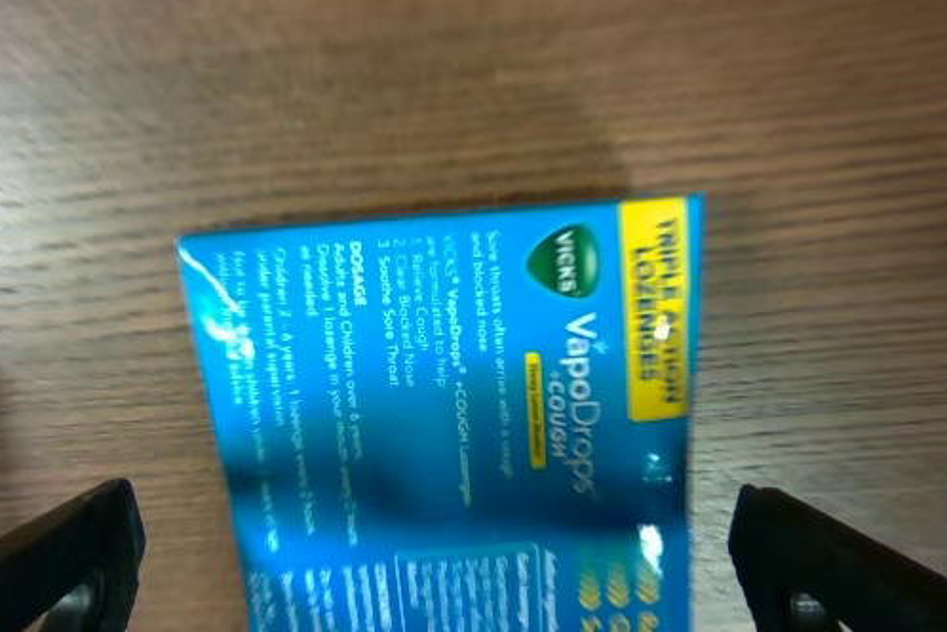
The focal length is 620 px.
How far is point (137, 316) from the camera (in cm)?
12.4
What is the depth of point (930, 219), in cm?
12.6
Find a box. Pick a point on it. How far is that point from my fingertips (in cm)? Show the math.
Where the fingertips would meet: pixel (451, 513), depth ≈ 9.5 cm
Box: pixel (447, 355), depth ≈ 9.6 cm
Forward = object depth − fingertip depth = 9.6 − 9.5 = 0.1 cm
Right of the fingertips ≈ -0.1 cm
Down from the fingertips ≈ -2.4 cm
Total distance = √(forward² + right² + down²) = √(0.1² + (-0.1)² + (-2.4)²) = 2.4 cm
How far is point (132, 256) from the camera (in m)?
0.122
